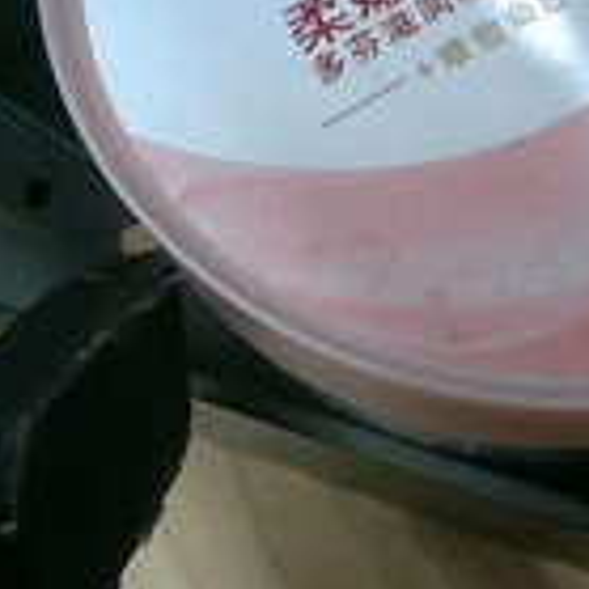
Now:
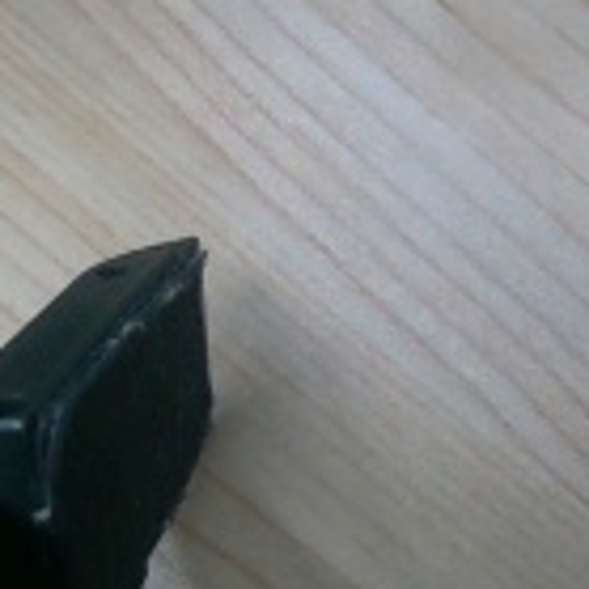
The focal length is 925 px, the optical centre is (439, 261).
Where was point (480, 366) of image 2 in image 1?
out of view
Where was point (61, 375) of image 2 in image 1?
on the gripper
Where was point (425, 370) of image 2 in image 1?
out of view
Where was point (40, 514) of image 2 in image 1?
on the gripper
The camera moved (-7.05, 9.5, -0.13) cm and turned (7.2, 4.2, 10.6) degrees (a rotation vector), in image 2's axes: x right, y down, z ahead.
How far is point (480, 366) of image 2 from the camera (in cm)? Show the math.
Match in image 1: out of view, so can't triangulate
Depth by eye ≈ 10.8 cm
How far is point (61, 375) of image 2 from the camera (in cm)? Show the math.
Match in image 1: it moves with the camera, so can't triangulate
Depth by eye ≈ 6.5 cm
